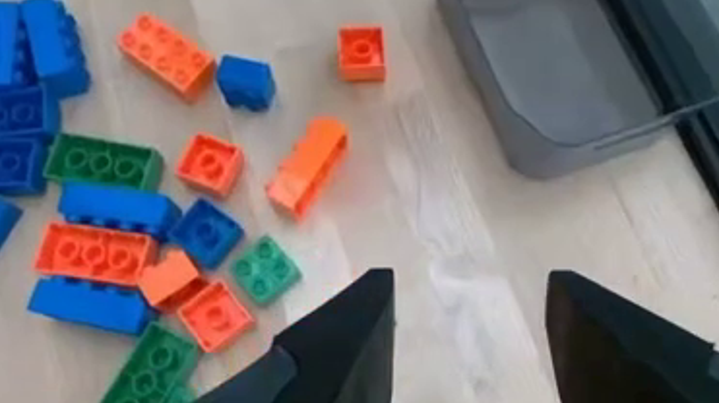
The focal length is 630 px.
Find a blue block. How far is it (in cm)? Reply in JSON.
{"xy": [59, 59], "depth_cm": 41.0}
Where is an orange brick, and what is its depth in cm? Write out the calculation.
Location: (154, 45)
Endpoints: (130, 25), (207, 84)
Size in pixels = sqrt((207 - 130)^2 + (84 - 25)^2) = 97 px
Real size: about 6.8 cm
Depth = focal length * real size / size in pixels = 630 * 6.8 / 97 = 44.2 cm
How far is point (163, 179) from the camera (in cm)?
41.7
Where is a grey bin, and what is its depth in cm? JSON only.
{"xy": [597, 59], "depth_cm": 47.3}
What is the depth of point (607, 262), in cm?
41.9
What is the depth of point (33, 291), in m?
0.361
